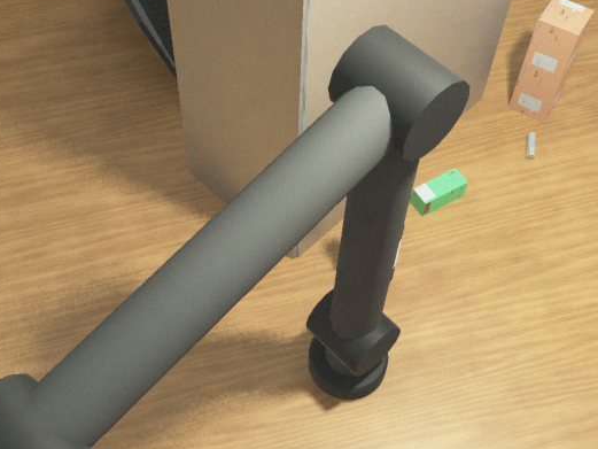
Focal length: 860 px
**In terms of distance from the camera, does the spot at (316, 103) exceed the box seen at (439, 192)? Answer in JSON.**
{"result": false}

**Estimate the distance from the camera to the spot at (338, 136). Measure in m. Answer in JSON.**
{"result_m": 0.7}

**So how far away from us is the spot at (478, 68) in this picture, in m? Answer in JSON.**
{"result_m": 1.5}

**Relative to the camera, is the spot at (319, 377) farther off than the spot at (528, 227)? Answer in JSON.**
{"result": false}

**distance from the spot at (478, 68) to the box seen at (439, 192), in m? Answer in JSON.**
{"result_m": 0.2}

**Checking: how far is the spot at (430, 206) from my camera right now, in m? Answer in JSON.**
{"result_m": 1.4}

